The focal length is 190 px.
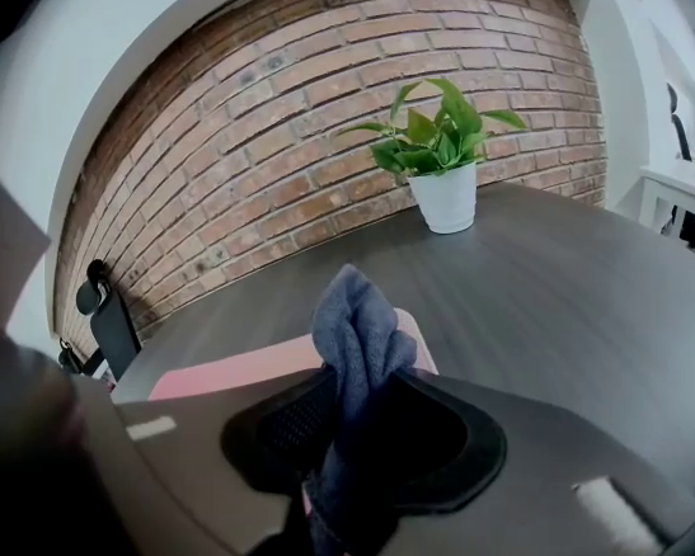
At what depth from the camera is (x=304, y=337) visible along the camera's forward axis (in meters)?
0.212

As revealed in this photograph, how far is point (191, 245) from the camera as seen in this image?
490 millimetres

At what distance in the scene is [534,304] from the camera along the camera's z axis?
12.0cm

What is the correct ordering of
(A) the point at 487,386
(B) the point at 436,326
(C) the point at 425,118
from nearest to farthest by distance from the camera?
1. (A) the point at 487,386
2. (B) the point at 436,326
3. (C) the point at 425,118

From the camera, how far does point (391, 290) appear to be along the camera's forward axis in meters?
0.220

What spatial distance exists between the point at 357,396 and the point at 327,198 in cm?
42.2

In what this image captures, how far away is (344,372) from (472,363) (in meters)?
0.090

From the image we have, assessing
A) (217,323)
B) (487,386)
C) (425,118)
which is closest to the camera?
(487,386)

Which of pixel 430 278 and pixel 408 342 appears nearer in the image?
pixel 408 342

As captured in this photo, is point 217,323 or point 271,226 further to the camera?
point 271,226

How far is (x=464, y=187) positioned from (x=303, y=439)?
302 mm

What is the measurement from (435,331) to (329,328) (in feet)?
0.310

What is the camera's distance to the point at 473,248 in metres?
0.218

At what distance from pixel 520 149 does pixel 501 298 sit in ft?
1.698

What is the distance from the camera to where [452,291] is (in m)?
0.176

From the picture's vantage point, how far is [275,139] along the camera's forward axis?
36.3 cm

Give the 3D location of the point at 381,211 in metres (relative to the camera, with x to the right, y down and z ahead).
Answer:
(0.081, -0.162, 0.443)

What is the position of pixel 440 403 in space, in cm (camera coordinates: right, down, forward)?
(3.3, 4.6, 5.8)

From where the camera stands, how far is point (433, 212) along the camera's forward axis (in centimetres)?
26.2

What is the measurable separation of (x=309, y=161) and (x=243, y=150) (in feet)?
0.534

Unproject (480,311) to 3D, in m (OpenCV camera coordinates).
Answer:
(0.115, 0.030, 0.143)

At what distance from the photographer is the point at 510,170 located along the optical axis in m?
0.366
